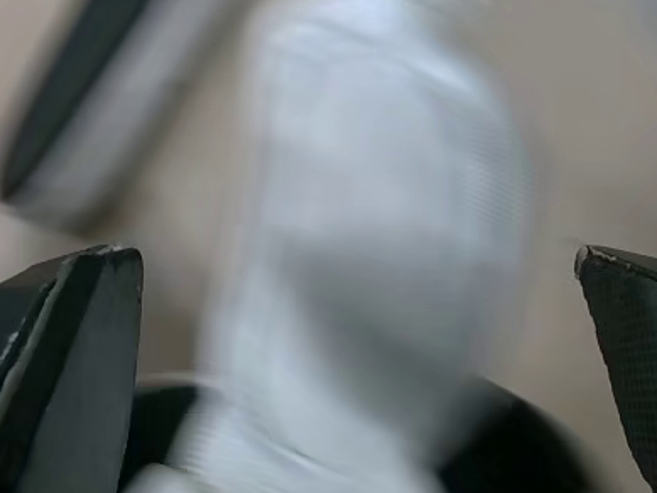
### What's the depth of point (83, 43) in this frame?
10.7 inches

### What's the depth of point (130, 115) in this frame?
10.0 inches

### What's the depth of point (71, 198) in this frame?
10.2 inches

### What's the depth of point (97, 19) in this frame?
10.7 inches

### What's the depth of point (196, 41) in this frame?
10.1 inches

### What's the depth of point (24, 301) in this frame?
2.7 inches

